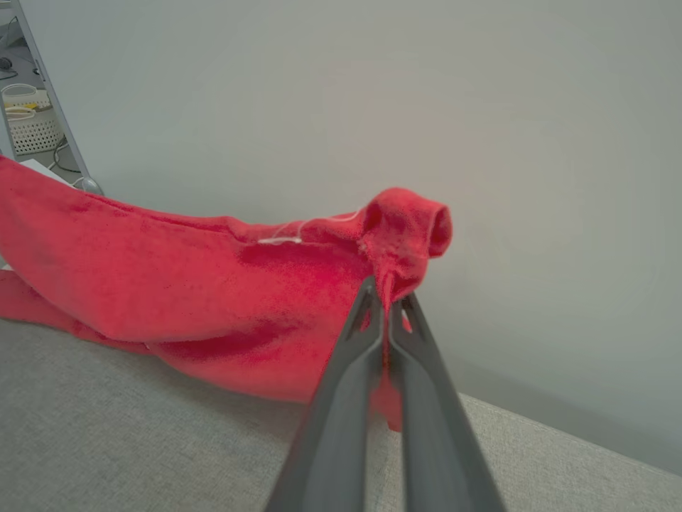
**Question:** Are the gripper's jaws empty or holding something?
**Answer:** They are holding a pinched piece of red fabric.

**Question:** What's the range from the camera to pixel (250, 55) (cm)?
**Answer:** ~37.8 cm

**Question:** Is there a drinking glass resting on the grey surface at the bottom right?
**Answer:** No, there is no drinking glass on that part of the surface.

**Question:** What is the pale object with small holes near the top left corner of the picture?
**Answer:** It is a white or cream plastic basket.

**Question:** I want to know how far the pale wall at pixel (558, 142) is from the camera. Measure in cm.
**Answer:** ~28.5 cm

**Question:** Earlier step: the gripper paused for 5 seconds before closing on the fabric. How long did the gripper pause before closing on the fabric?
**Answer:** It paused for 5 seconds.

